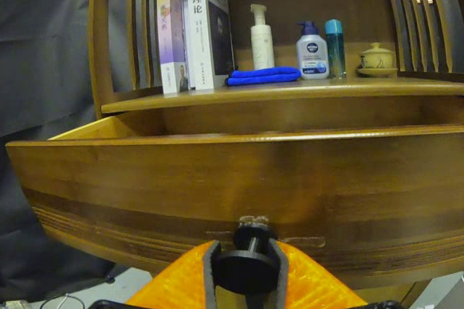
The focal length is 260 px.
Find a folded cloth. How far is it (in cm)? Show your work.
Position in the image: (263, 76)
Endpoints: (227, 79), (301, 73)
Size in pixels = sqrt((301 - 227)^2 + (79 - 73)^2) = 74 px
Real size: about 13.7 cm
Depth = focal length * real size / size in pixels = 260 * 13.7 / 74 = 48.1 cm
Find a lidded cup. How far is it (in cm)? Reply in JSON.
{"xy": [377, 58], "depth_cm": 46.6}
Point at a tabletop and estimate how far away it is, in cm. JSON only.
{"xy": [293, 93], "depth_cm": 29.0}
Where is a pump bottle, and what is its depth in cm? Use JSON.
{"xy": [261, 37], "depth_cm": 49.4}
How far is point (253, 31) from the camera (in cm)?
49.6
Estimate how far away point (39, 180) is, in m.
0.19
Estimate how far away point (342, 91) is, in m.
0.28
